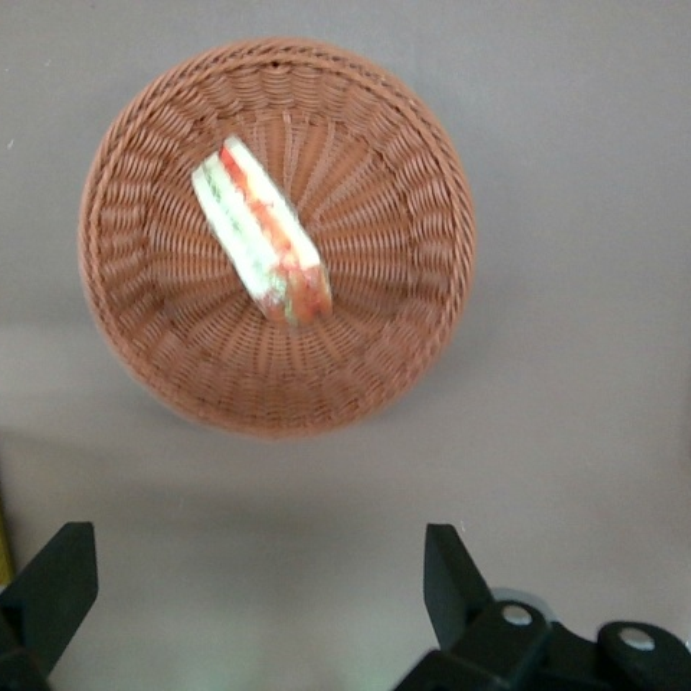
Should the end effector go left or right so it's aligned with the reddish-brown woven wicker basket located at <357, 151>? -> right
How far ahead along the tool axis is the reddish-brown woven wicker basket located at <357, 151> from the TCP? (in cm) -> 30.1
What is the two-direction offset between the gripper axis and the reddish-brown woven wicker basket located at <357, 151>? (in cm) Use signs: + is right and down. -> [5.4, -16.1]
